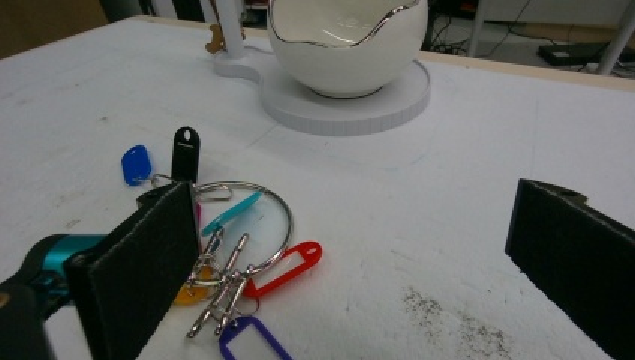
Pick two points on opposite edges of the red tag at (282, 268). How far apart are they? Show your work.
True size ≈ 4.7 cm
Opposite edges: (243, 292), (320, 245)
Size in the image = √((320 - 243)² + (292 - 245)²) = 90 px
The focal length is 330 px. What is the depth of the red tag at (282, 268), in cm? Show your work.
Depth = focal length × true size / size in the image = 330 × 4.7 / 90 = 17.2 cm
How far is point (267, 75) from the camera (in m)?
0.335
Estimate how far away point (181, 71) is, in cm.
39.6
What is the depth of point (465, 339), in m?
0.147
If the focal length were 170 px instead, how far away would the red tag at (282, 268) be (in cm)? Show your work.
Depth = focal length × true size / size in the image = 170 × 4.7 / 90 = 8.9 cm
